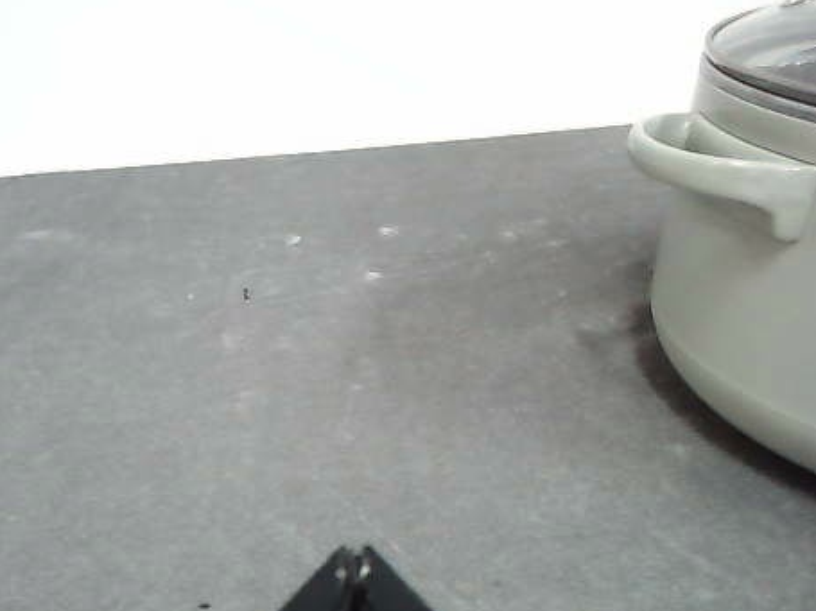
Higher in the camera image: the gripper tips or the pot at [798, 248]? the pot at [798, 248]
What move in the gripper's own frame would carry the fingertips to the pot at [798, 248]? 5.7 in to the right, 1.1 in up, 6.0 in forward
